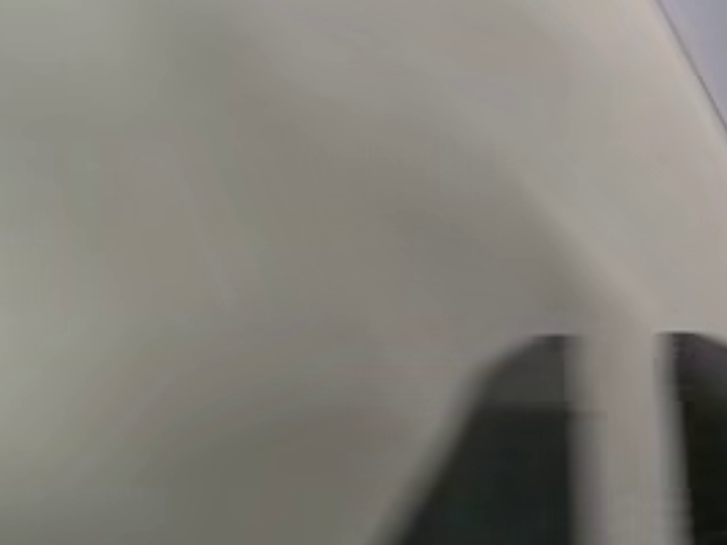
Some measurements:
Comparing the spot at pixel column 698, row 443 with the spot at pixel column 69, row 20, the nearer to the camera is the spot at pixel column 698, row 443.
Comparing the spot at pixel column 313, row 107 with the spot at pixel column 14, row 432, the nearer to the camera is the spot at pixel column 14, row 432.
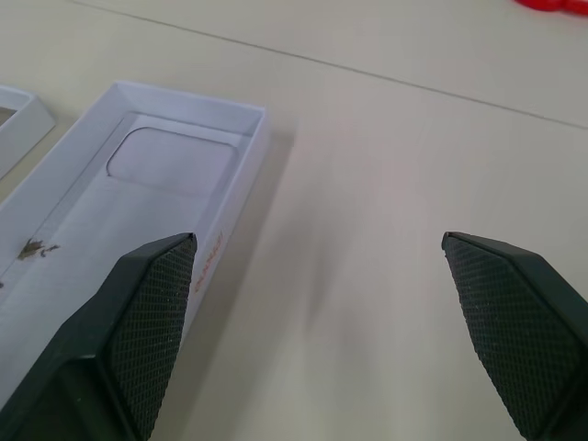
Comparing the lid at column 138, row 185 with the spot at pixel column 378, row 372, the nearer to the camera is the spot at pixel column 378, row 372.
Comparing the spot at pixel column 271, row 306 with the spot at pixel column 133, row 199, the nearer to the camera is the spot at pixel column 271, row 306.
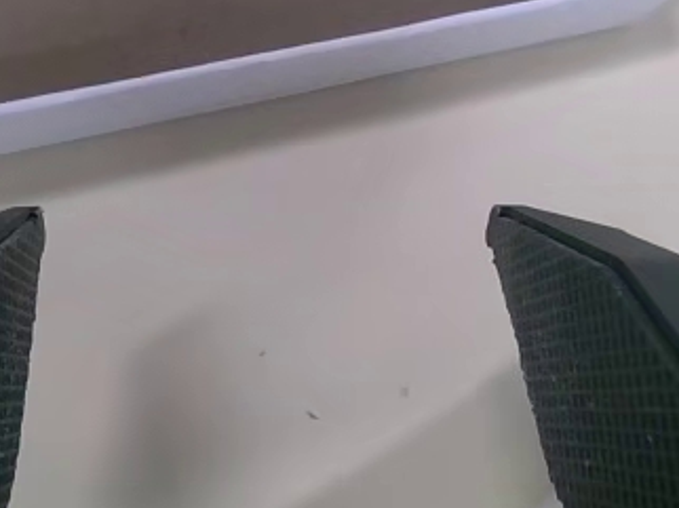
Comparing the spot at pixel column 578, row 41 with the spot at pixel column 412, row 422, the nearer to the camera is the spot at pixel column 412, row 422.
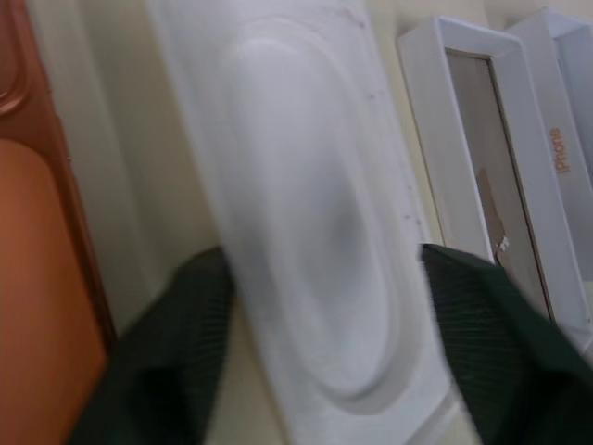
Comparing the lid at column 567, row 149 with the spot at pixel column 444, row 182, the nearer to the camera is the spot at pixel column 444, row 182.
